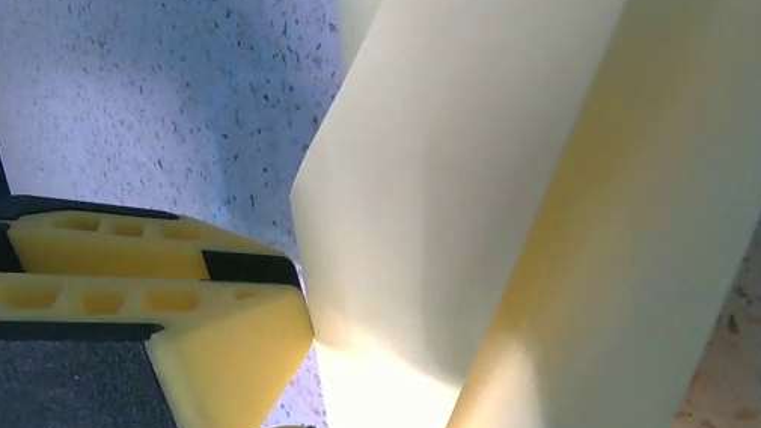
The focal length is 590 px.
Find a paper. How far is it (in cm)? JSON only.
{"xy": [574, 388], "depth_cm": 8.4}
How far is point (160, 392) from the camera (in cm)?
10.0
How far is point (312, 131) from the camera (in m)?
0.147
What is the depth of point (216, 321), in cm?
10.7
